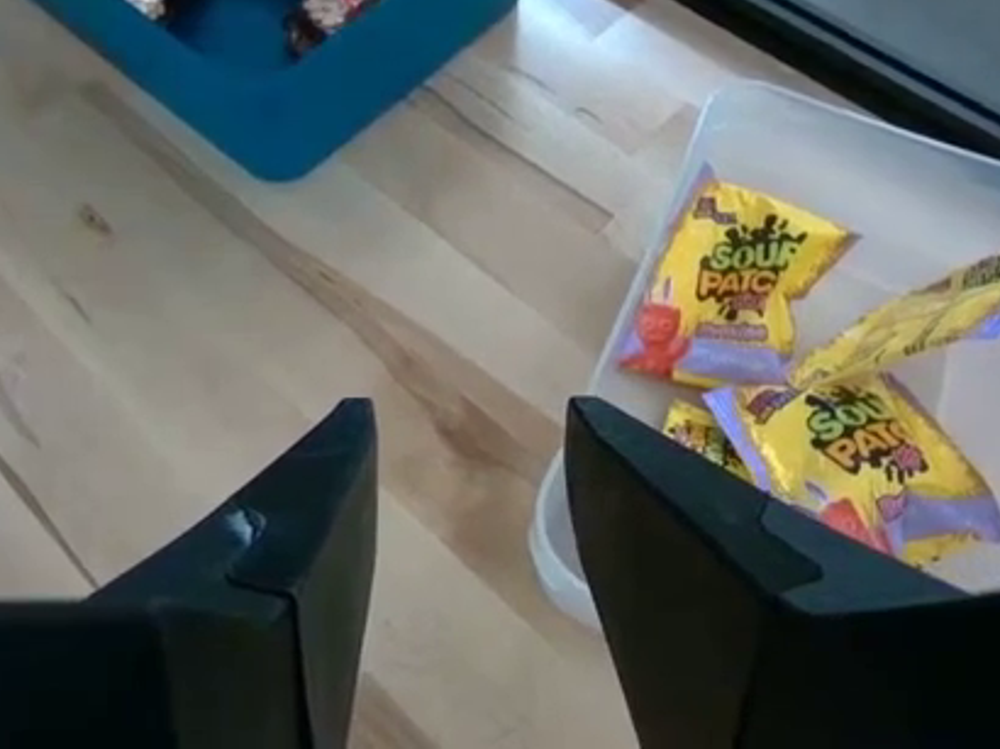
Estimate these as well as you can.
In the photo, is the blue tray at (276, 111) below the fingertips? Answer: no
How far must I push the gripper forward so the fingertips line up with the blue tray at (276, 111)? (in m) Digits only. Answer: 0.20
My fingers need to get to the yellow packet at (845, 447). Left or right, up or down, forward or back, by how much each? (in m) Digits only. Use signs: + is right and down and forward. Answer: (0.12, 0.07, 0.12)
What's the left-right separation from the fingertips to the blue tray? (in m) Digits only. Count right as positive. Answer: -0.06
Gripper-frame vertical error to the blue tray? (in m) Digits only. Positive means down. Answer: -0.02
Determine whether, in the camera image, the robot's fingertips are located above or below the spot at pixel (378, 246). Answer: below
